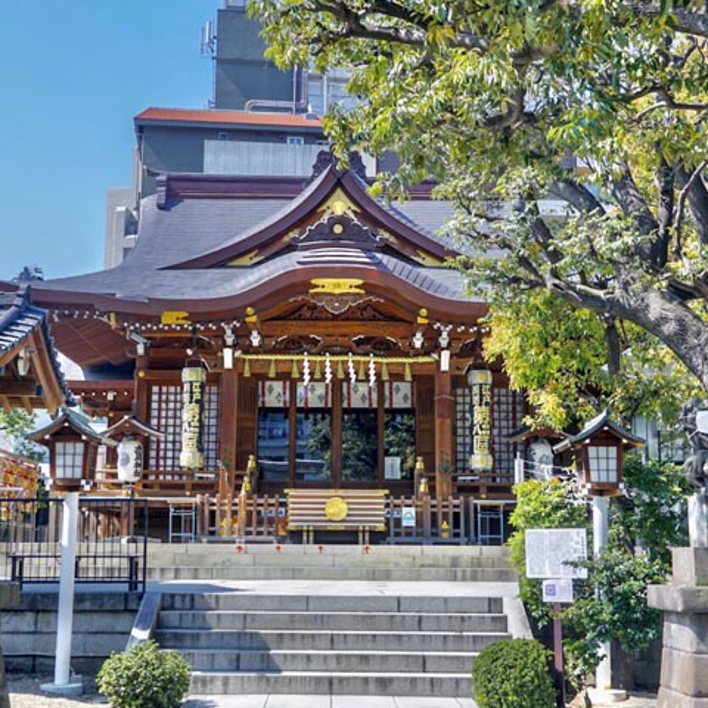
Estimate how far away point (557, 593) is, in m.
10.211
